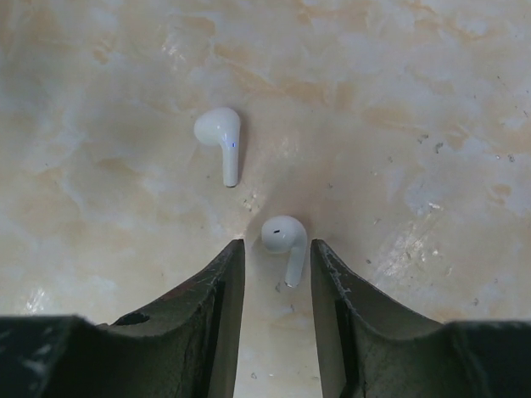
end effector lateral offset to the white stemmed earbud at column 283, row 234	0.2 cm right.
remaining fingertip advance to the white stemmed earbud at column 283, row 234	0.8 cm.
